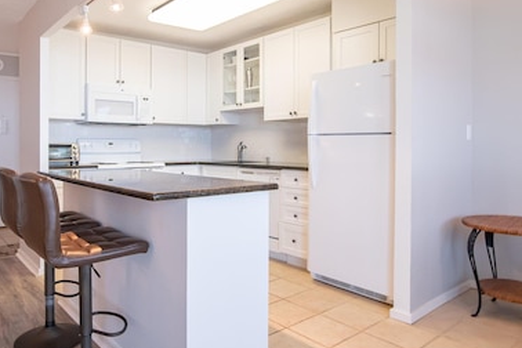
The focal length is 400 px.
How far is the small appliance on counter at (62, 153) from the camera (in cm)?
425.4
